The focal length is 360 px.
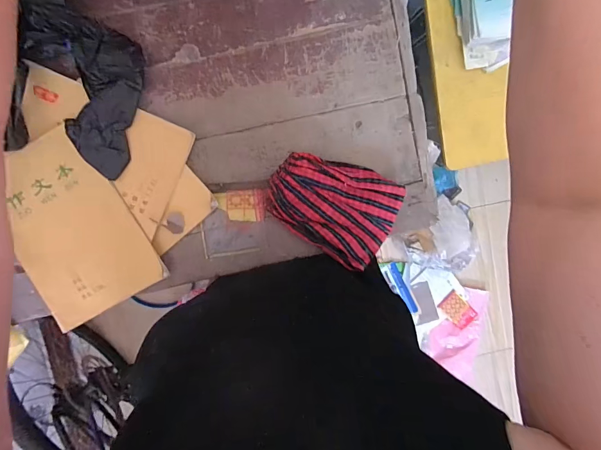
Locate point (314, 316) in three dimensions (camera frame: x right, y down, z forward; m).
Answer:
(0.024, 0.144, 0.588)

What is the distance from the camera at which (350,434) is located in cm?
53.4

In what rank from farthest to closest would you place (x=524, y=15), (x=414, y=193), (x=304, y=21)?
(x=414, y=193) → (x=304, y=21) → (x=524, y=15)

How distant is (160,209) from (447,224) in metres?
1.14

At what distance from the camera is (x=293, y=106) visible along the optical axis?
1.742 feet

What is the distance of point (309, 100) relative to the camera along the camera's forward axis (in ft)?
1.74

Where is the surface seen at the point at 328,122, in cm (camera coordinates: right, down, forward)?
(4.4, -15.8, 54.1)

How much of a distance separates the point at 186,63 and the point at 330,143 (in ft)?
0.79

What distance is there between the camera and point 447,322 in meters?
1.43

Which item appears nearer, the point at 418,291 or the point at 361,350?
the point at 361,350

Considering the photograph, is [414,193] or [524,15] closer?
[524,15]

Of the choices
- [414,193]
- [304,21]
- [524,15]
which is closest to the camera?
[524,15]

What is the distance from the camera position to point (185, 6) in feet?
1.63

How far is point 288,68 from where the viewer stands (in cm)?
52.0

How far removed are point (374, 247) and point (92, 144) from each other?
427mm

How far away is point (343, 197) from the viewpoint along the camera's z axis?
0.53 metres

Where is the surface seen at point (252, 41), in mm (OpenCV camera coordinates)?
(-70, -271, 509)

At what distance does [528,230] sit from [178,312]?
0.49 metres

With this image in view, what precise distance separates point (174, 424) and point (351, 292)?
31.0cm

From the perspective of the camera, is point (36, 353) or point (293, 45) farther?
point (36, 353)

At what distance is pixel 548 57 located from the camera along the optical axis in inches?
9.30

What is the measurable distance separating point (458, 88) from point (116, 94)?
511mm

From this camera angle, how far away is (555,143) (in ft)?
0.81
